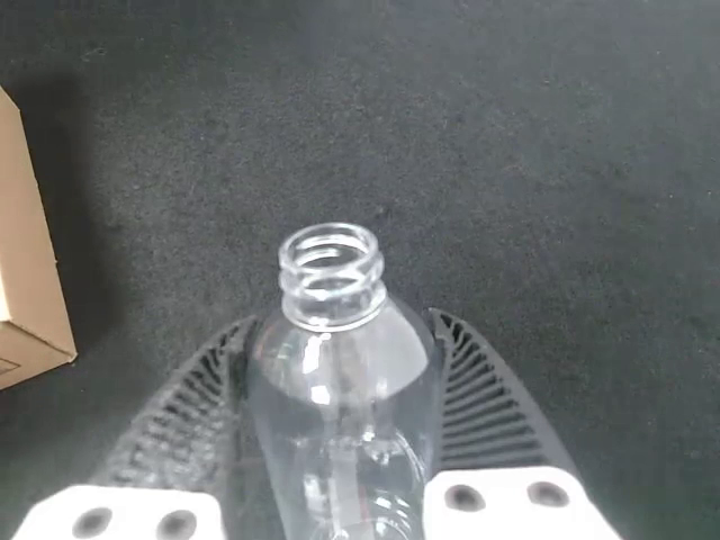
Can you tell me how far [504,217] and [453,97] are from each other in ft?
0.262

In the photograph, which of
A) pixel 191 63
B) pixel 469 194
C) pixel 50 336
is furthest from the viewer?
pixel 191 63

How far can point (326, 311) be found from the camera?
0.116 m

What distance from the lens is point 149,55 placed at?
30.6 centimetres

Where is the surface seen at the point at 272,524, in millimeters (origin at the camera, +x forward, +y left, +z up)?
(187, 30, -94)

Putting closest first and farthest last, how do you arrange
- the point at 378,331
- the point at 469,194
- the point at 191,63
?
the point at 378,331 → the point at 469,194 → the point at 191,63

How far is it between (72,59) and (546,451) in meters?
0.335

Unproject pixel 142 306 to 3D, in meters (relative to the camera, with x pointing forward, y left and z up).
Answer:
(0.238, 0.098, -0.018)

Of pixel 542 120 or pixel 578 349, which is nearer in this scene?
pixel 578 349

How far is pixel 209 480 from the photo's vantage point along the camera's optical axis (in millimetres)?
87

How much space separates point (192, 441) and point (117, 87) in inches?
10.45

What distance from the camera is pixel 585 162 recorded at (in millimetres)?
264

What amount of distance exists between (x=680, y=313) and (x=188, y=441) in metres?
0.221

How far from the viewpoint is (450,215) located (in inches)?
9.99

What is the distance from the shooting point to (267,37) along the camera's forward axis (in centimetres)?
30.9

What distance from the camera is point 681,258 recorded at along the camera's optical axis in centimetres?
23.9

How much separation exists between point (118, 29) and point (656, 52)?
12.58 inches

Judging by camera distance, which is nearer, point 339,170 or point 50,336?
point 50,336

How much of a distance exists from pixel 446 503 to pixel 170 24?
0.328 meters

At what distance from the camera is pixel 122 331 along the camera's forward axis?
0.233 metres

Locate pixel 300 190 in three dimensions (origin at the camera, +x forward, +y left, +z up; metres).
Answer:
(0.262, 0.027, 0.039)

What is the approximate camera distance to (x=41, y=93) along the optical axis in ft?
0.969
